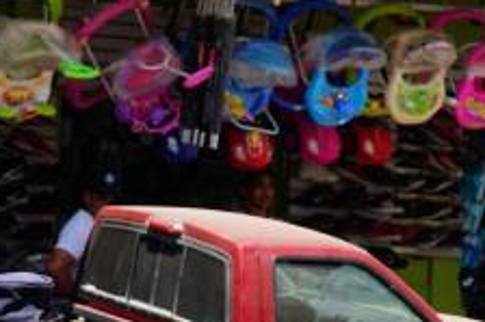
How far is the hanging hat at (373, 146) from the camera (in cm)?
1302.3
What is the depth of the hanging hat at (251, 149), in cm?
1213.3
